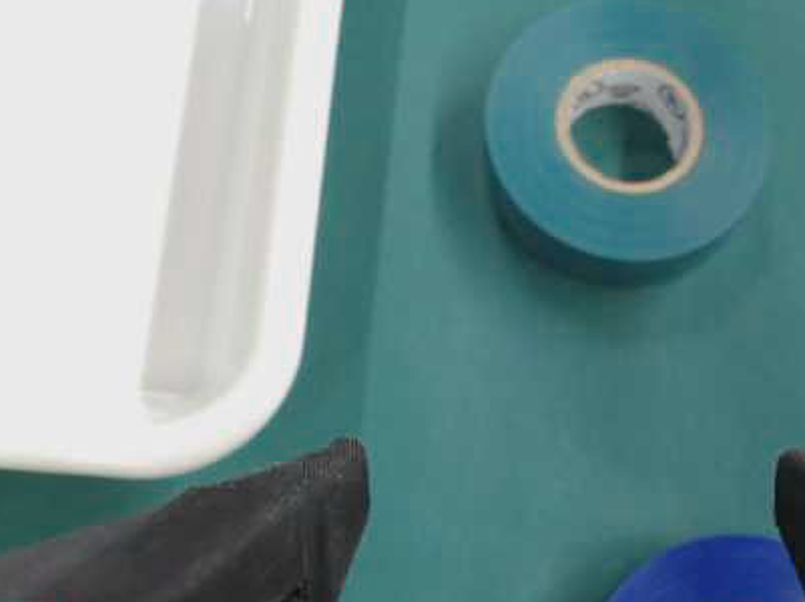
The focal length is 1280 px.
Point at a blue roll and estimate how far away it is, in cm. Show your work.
Position in the image: (631, 53)
Edge pixels: (486, 140), (765, 140)
Span in pixels = 765 − 486 = 279 px
True span ≈ 7.0 cm
Distance from the camera = focal length × true span / span in pixels = 1280 × 7.0 / 279 = 32.1 cm
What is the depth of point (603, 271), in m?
0.318
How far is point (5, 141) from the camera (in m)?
0.316
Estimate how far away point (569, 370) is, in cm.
31.8
